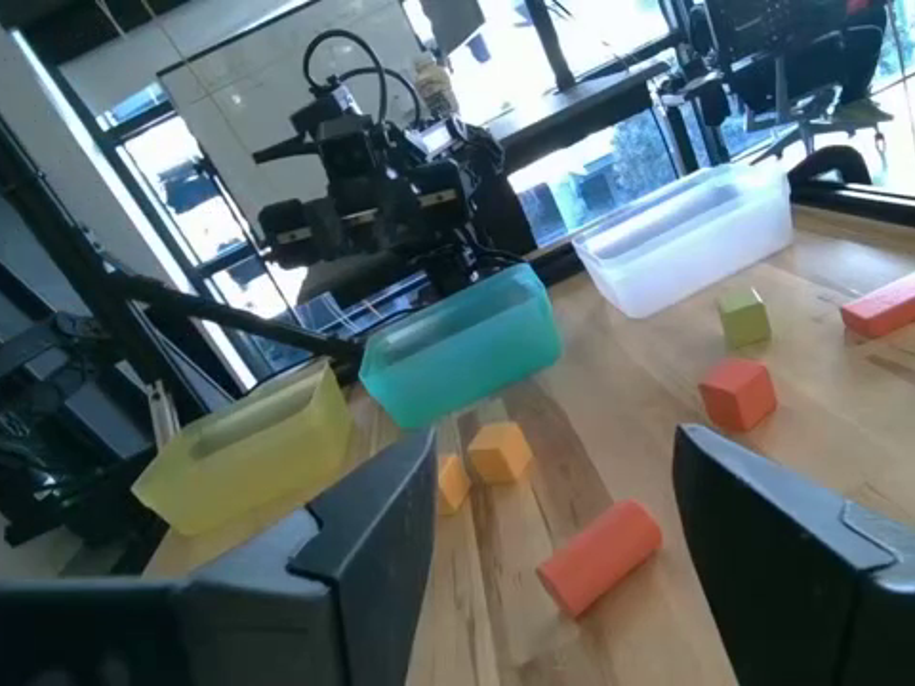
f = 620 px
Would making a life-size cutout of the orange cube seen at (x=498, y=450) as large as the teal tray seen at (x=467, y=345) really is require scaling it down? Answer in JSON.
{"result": "no"}

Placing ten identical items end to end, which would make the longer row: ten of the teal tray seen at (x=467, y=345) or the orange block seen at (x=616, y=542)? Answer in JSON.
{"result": "the teal tray"}

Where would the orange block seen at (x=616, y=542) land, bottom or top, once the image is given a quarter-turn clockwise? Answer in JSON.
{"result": "bottom"}

